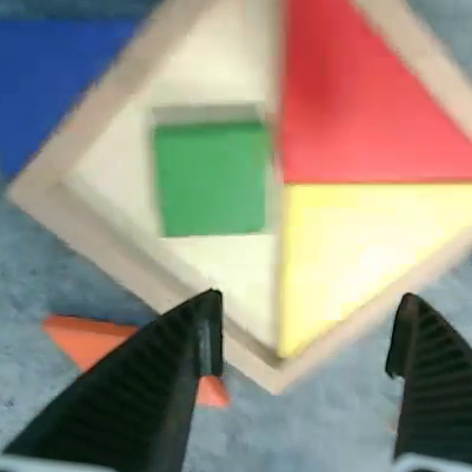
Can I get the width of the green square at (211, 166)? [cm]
Probably around 3.4 cm.
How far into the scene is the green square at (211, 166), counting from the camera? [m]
I'd say 0.164 m.
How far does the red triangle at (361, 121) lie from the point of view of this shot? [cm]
It's 15.6 cm away.
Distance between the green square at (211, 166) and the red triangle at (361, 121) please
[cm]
Around 4.7 cm, point to point.
